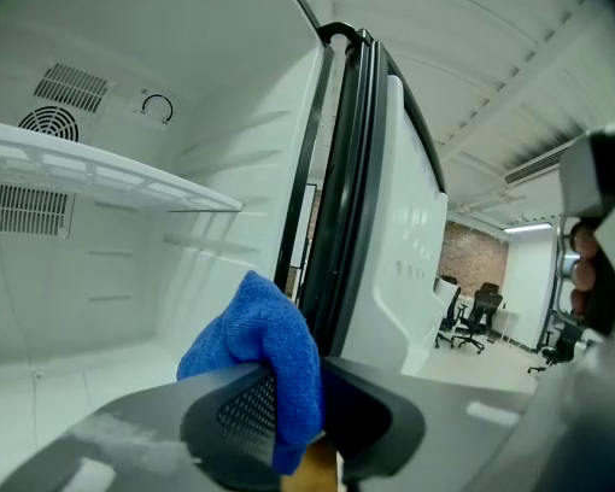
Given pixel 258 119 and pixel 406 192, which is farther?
pixel 406 192

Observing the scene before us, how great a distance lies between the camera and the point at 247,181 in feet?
0.48

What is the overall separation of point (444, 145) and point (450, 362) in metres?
3.18

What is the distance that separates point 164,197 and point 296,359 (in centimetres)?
16.0

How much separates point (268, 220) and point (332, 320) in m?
0.09

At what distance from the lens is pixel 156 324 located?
20.4 centimetres

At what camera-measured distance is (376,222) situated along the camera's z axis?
0.14 meters

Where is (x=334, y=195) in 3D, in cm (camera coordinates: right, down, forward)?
(1.9, -3.6, 12.9)

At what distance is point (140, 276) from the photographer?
194mm

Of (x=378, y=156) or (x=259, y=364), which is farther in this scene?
(x=378, y=156)

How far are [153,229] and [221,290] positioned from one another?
0.537 ft

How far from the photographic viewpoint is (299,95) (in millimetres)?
139

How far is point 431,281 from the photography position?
0.37 meters

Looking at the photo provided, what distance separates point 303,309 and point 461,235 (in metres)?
4.61

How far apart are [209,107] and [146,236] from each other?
19.8cm

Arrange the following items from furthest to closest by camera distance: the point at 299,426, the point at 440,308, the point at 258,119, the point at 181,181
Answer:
the point at 440,308
the point at 258,119
the point at 181,181
the point at 299,426

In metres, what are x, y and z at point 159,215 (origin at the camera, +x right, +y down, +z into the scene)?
(-0.207, -0.049, 0.213)

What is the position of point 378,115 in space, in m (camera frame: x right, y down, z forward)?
(0.058, -0.107, 0.130)

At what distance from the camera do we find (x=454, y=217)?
3420 millimetres

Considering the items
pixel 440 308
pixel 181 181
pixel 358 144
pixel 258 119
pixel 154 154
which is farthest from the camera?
pixel 440 308

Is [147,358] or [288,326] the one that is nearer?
[288,326]

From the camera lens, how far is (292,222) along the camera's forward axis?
143mm

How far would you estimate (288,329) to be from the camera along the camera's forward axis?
9.0cm
